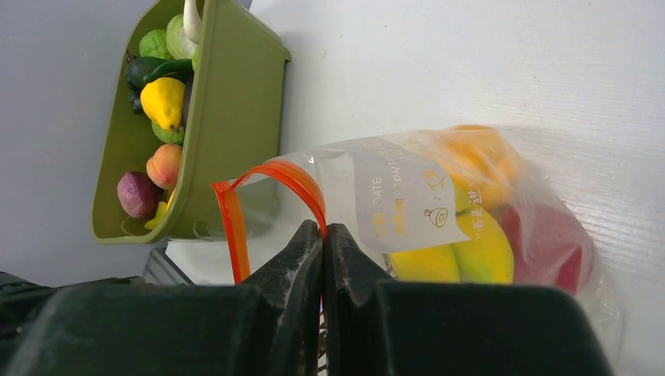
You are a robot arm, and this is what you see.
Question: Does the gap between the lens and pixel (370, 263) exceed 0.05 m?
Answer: yes

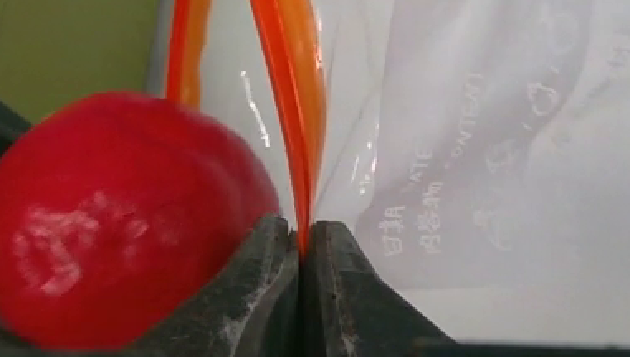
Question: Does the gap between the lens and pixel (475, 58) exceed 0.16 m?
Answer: yes

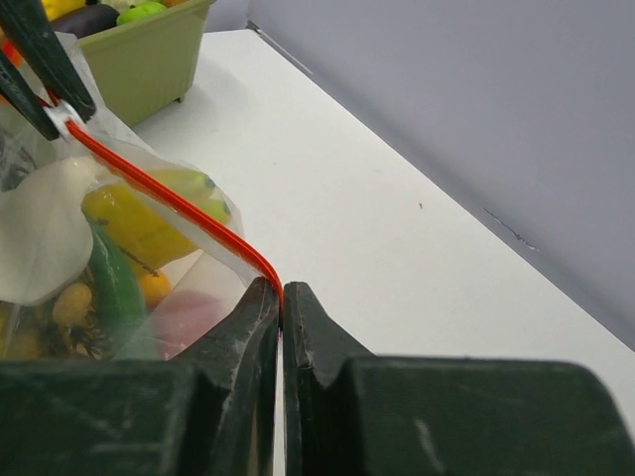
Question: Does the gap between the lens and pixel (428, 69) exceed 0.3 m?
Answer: yes

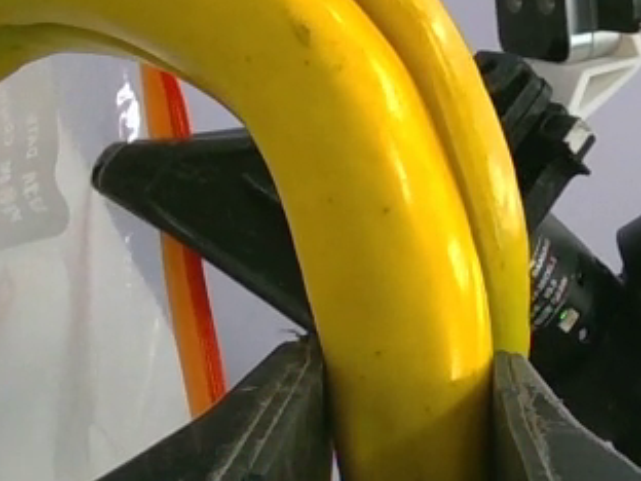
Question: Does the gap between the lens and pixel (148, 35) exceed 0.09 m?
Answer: yes

